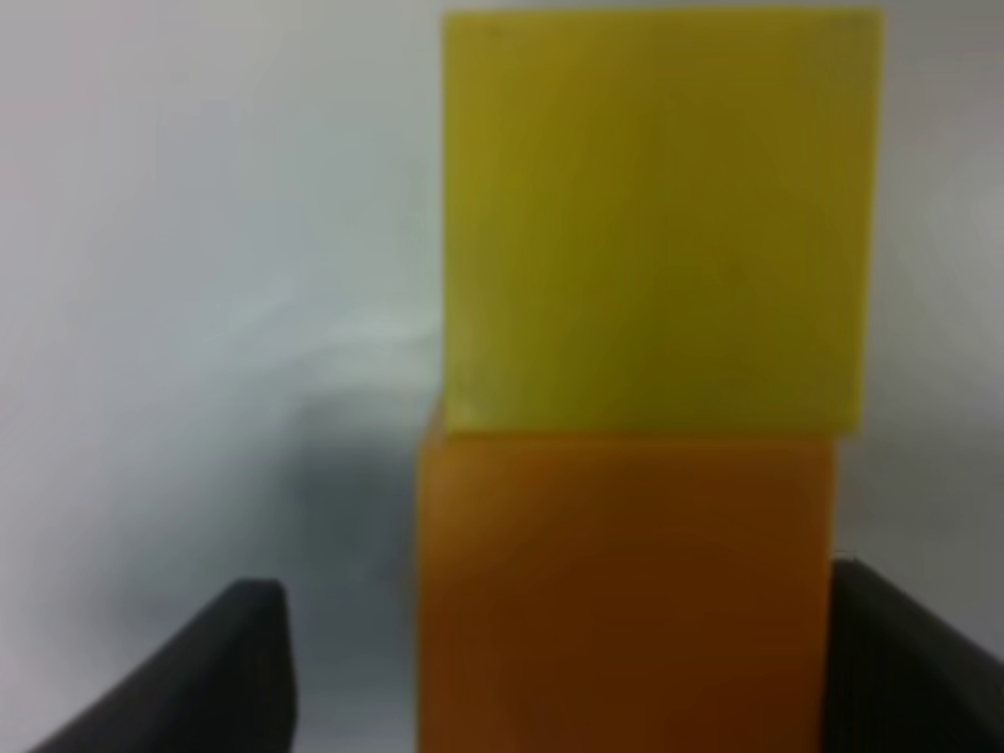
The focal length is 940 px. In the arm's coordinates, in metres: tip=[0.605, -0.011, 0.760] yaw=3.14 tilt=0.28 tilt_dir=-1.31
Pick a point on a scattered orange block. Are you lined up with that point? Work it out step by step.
Scattered orange block: at (623, 589)
Spot straight below the gripper: (535, 625)
Gap right in the image ≈ 0.010 m
Gap up in the image ≈ 0.010 m
Image right, in the arm's axes = (cos(yaw), sin(yaw)) = (cos(3.14), sin(3.14)) = (-1.000, 0.002)
Image up, in the arm's axes = (-sin(yaw), cos(yaw)) = (-0.002, -1.000)
Move = gap right × image right + gap up × image up = 0.010 × (-1.000, 0.002) + 0.010 × (-0.002, -1.000) = (-0.010, -0.010) m
New position = tip + move = (0.605, -0.011) + (-0.010, -0.010) = (0.595, -0.021) m
Distance to move = √((-0.010)² + (-0.010)²) = 0.014 m
Lined up (within 0.02 m)? 0.014 < 0.02, so yes
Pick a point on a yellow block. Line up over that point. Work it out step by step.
Yellow block: at (656, 220)
Spot straight below the gripper: (535, 625)
Gap right in the image ≈ 0.013 m
Gap up in the image ≈ 0.050 m
Image right, in the arm's axes = (cos(yaw), sin(yaw)) = (cos(3.14), sin(3.14)) = (-1.000, 0.002)
Image up, in the arm's axes = (-sin(yaw), cos(yaw)) = (-0.002, -1.000)
Move = gap right × image right + gap up × image up = 0.013 × (-1.000, 0.002) + 0.050 × (-0.002, -1.000) = (-0.013, -0.050) m
New position = tip + move = (0.605, -0.011) + (-0.013, -0.050) = (0.592, -0.061) m
Distance to move = √((-0.013)² + (-0.050)²) = 0.052 m
Lined up to begin with (within 0.02 m)? 0.052 ≥ 0.02, so no
